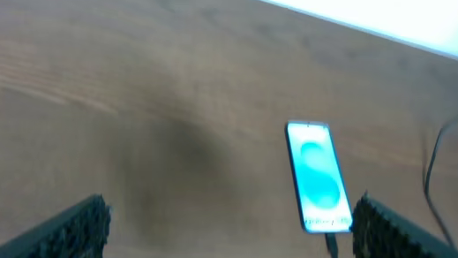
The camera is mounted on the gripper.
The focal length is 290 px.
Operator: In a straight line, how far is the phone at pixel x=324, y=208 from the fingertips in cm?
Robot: 32.1 cm
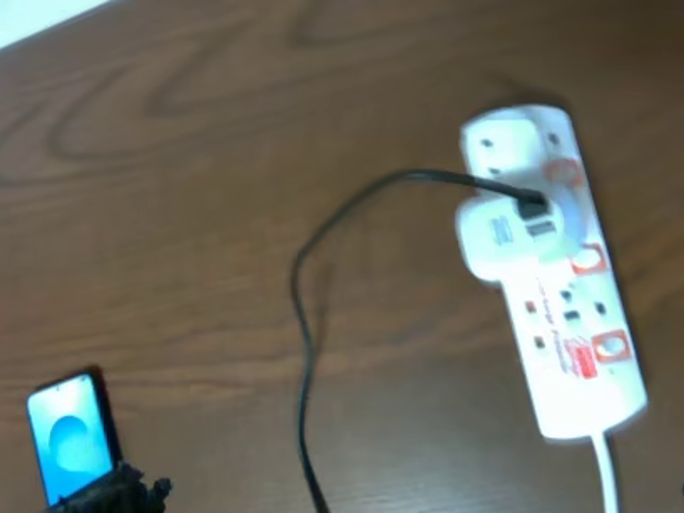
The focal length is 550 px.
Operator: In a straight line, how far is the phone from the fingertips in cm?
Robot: 43.9 cm
